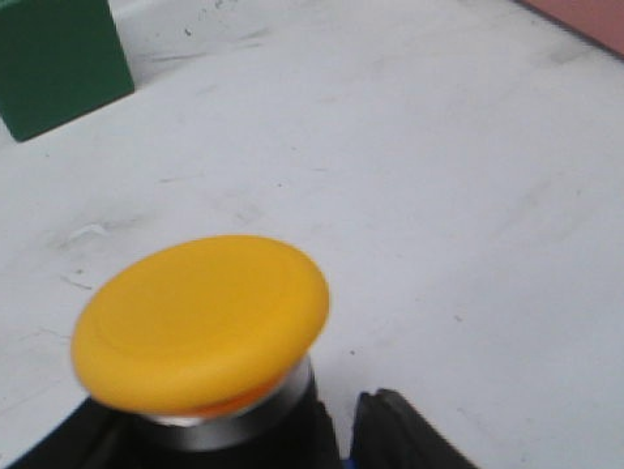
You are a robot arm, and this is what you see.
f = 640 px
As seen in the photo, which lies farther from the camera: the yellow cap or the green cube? green cube
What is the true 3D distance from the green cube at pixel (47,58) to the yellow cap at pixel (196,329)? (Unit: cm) 16
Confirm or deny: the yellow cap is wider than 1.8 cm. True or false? True
